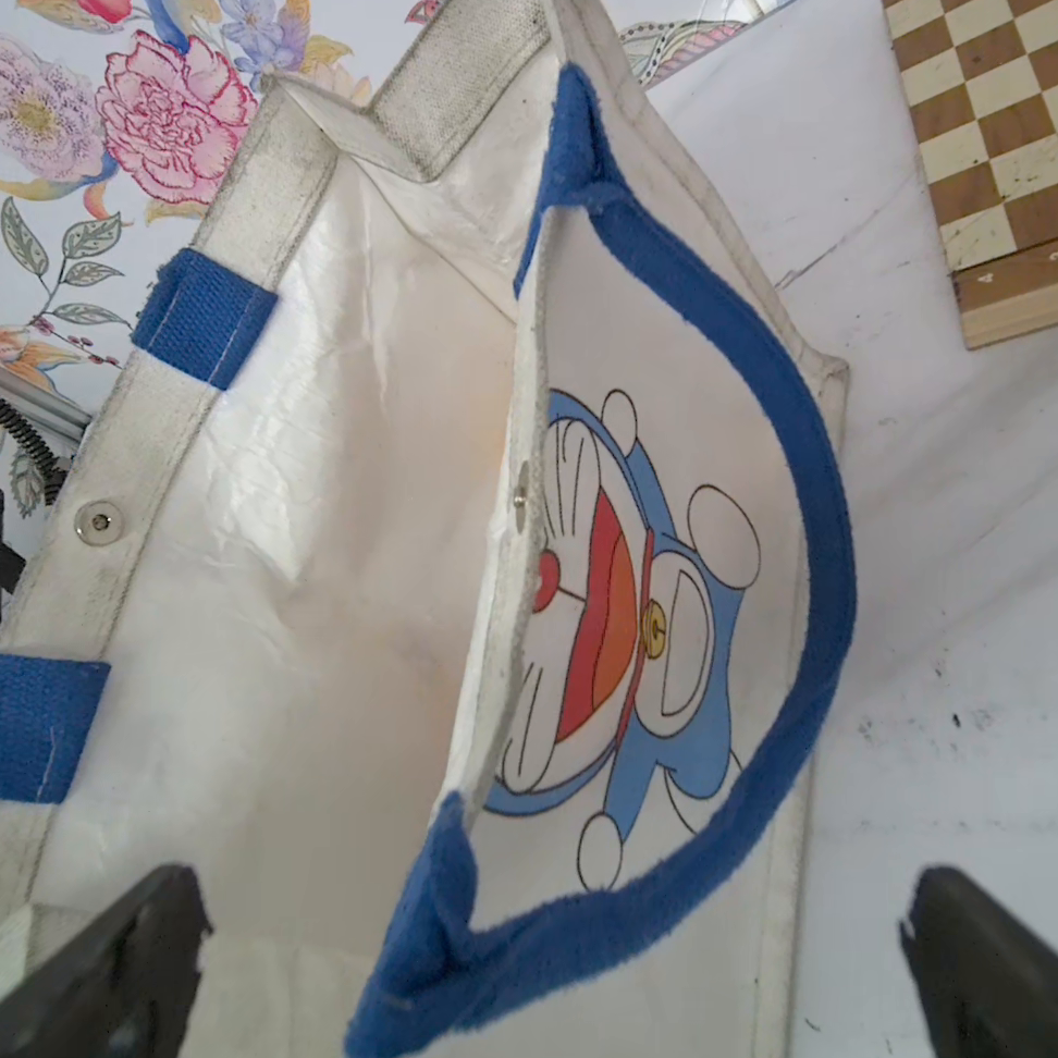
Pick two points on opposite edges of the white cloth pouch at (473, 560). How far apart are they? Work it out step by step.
True size ≈ 27.0 cm
Edge pixels: (58, 499), (852, 616)
Size in the image = √((852 − 58)² + (616 − 499)²) = 803 px
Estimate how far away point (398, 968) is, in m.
0.11
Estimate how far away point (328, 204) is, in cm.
26.5
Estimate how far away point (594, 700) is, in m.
0.24
